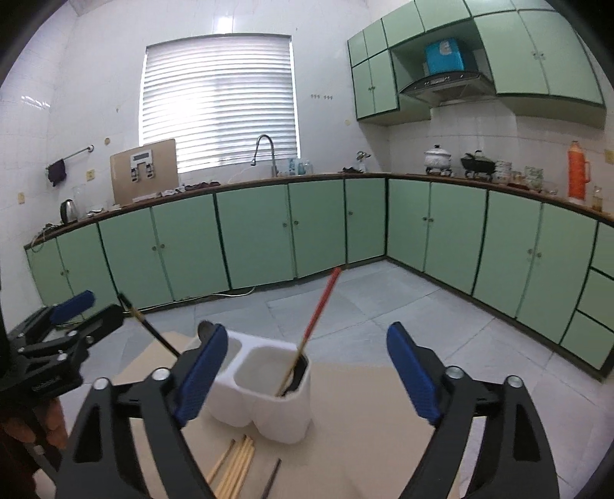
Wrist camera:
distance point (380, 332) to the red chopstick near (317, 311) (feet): 3.6
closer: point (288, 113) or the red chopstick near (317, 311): red chopstick near (317, 311)
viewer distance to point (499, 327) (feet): 3.3
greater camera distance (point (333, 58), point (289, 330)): point (333, 58)
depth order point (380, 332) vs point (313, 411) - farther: point (380, 332)
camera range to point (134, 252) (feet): 4.2
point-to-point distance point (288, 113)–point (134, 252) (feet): 5.8
